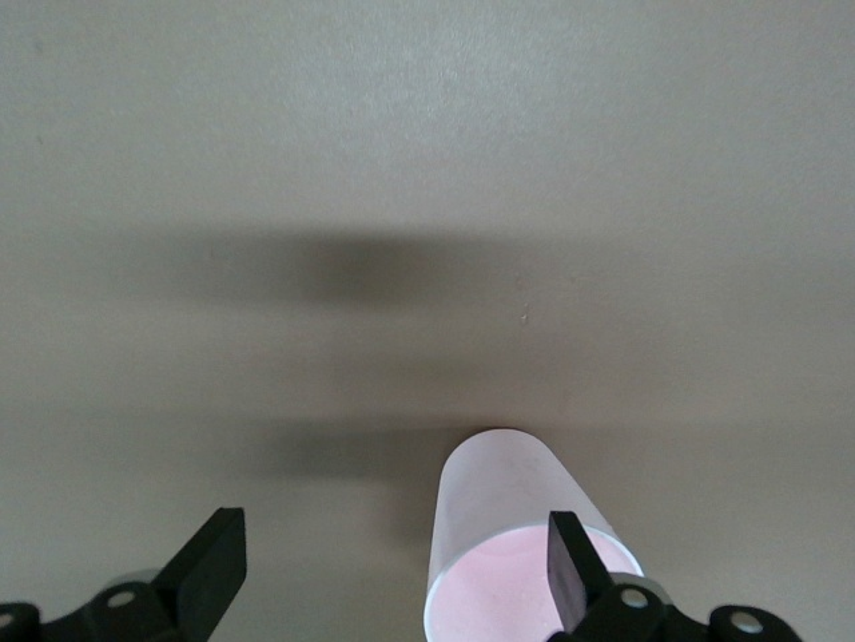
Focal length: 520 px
For alignment with the cup located at (513, 528), is a left correction of the hand required? Return a boolean.
false
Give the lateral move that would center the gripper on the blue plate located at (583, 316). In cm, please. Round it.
no blue plate in this image
